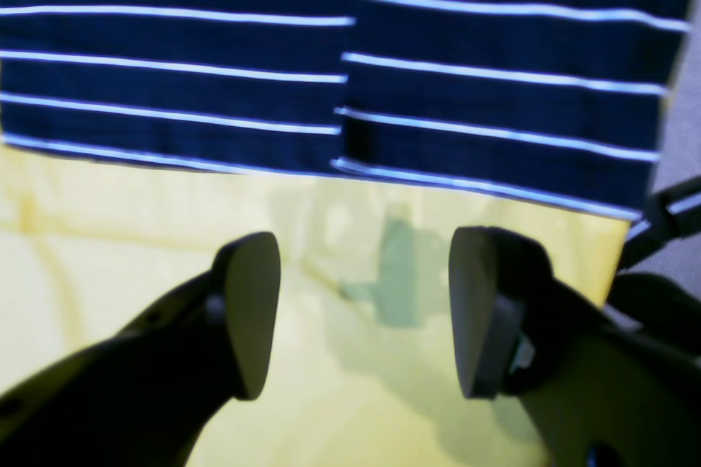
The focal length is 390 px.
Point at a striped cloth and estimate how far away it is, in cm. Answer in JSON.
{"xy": [490, 98], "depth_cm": 18.7}
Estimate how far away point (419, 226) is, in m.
0.218
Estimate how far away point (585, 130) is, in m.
0.186
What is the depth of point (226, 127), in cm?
21.3
